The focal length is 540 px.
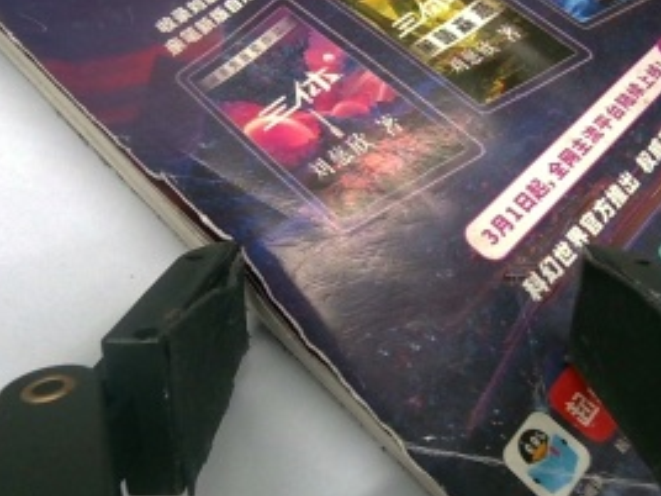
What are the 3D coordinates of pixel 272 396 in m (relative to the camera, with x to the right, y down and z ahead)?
(-0.011, 0.028, 0.103)

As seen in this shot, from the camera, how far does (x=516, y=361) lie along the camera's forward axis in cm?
9.7

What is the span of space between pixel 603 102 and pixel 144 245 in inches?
4.62

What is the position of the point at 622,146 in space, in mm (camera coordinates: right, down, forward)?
(72, -25, 127)

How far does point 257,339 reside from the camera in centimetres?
10.7

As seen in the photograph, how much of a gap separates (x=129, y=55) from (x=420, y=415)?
0.351 ft

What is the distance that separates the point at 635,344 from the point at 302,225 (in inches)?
2.59

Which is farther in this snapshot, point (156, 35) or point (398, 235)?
point (156, 35)

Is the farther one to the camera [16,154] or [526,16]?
[526,16]

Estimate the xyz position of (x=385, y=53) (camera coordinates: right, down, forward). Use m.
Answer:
(0.014, -0.051, 0.138)

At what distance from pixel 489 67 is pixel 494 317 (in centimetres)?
6.9

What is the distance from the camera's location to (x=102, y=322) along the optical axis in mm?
109

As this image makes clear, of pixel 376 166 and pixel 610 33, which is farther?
pixel 610 33

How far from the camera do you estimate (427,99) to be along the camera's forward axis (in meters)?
0.132

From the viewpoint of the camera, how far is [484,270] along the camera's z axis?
0.111 meters

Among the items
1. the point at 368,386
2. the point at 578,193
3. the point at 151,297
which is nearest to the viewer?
the point at 151,297

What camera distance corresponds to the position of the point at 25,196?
0.122m

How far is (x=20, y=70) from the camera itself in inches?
5.41

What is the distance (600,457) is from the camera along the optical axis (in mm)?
86

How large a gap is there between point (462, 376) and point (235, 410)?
43mm

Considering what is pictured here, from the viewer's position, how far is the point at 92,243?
11.7 centimetres

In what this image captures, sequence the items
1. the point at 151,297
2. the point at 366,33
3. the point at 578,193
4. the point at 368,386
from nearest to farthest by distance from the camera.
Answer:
the point at 151,297
the point at 368,386
the point at 578,193
the point at 366,33

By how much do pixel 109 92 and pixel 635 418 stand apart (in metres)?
0.124
